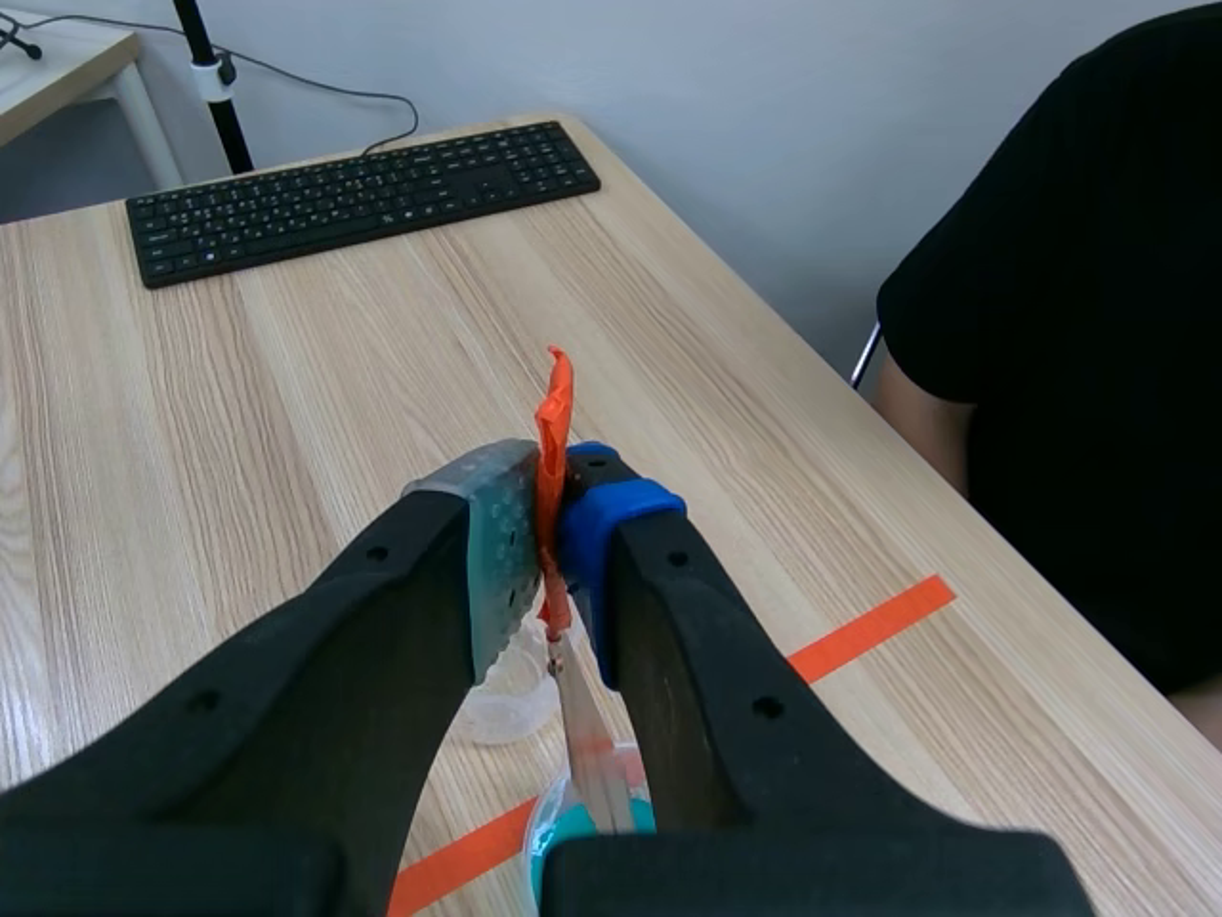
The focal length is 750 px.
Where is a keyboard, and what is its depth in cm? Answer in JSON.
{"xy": [205, 230], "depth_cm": 65.0}
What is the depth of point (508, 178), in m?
0.737
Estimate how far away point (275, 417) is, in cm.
54.6
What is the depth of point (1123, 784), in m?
0.421
